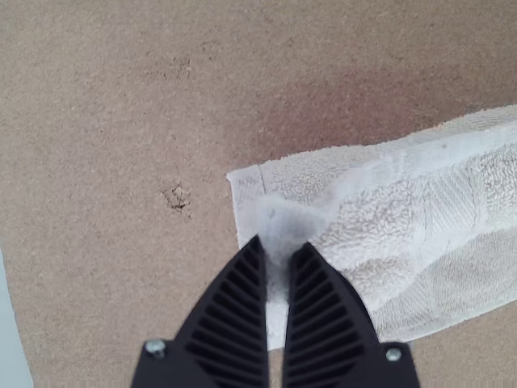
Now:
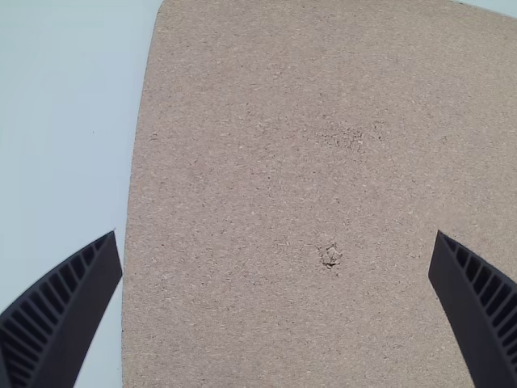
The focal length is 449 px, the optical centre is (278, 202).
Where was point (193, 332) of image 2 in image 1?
[68, 304]
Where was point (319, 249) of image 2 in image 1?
[164, 192]
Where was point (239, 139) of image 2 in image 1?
[71, 101]
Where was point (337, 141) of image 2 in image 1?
[164, 75]
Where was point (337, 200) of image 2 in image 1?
[172, 136]
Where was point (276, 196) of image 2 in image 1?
[112, 147]
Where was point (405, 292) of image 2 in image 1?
hidden
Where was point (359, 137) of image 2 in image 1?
[187, 64]
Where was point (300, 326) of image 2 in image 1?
[163, 280]
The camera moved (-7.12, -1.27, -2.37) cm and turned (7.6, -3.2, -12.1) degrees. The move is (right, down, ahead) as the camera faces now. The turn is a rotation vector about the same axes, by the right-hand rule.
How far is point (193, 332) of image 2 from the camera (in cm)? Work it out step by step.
Same point in image 1: (68, 304)
Lens distortion: too large to triangulate
Depth ≈ 24.5 cm
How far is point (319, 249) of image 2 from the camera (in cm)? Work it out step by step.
Same point in image 1: (164, 192)
Lens distortion: small
Without the rotation = (164, 192) rotated by (-7.6, 3.2, 12.1) degrees = (188, 230)
Parallax in x = 188 - 319 = -131 px
Pixels from centre = 188 - 278 = -90 px
Depth = (focal length * move right - pixels from centre * move ahead) / parallax = (449 * (-7.12) - (-90) * (-2.37)) / (-131) = (-3196.88 - 213.3) / (-131) = -3410.18 / (-131) = 26.0 cm
